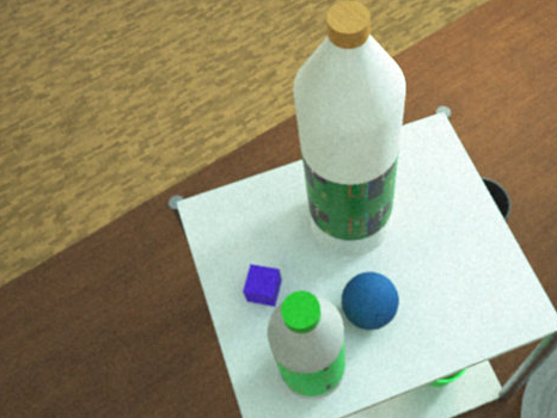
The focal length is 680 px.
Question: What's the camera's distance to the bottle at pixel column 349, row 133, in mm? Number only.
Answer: 511

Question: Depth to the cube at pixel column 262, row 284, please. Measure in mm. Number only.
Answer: 680

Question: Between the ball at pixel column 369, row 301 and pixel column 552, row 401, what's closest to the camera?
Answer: ball at pixel column 369, row 301

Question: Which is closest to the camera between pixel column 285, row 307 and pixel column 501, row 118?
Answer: pixel column 285, row 307

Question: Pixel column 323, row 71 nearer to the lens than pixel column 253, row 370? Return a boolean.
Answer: true

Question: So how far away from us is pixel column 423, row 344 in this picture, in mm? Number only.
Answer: 666

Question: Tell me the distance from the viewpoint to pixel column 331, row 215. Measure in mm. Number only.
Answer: 642

